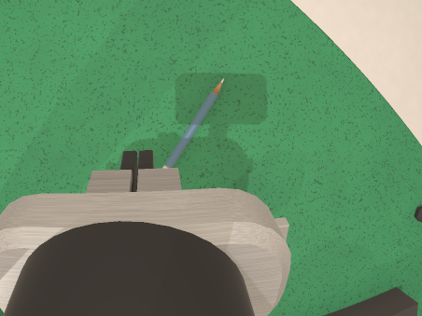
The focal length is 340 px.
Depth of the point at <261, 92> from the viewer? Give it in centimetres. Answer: 29.6 cm.
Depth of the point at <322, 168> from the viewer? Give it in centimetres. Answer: 30.7 cm.
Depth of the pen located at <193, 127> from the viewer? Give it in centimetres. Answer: 28.6 cm.
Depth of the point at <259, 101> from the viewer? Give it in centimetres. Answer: 29.7 cm.
